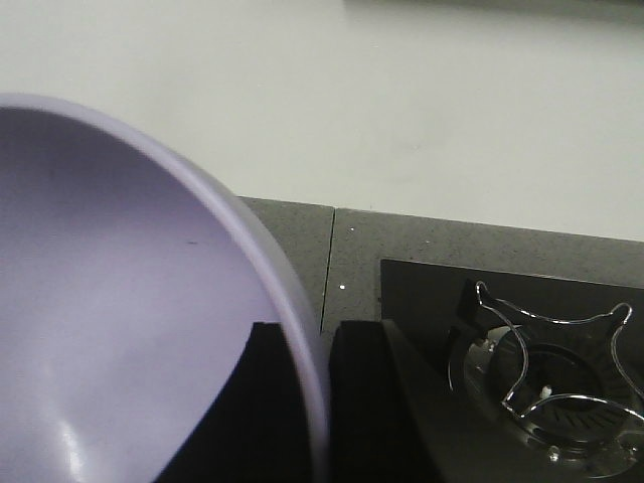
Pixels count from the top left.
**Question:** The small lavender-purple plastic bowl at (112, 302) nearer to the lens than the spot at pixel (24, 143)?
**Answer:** no

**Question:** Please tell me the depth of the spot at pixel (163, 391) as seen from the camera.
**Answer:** 6.5 in

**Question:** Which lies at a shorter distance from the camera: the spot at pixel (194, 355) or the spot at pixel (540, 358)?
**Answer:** the spot at pixel (194, 355)

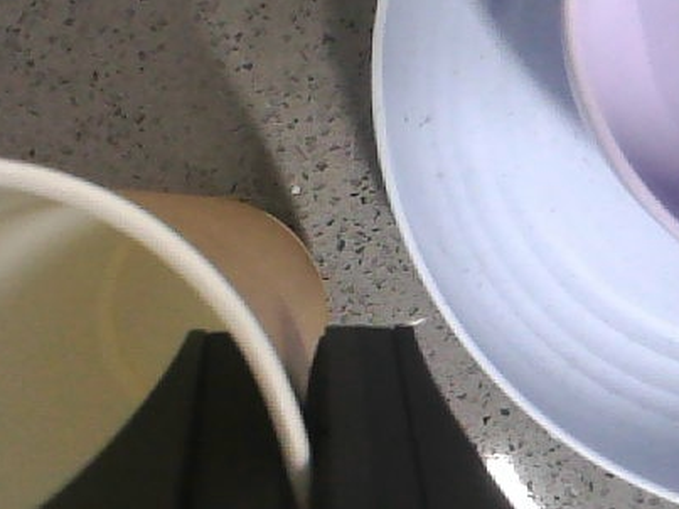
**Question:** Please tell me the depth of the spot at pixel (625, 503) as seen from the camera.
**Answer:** 9.8 in

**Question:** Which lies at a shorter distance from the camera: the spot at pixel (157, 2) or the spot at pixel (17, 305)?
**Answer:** the spot at pixel (17, 305)

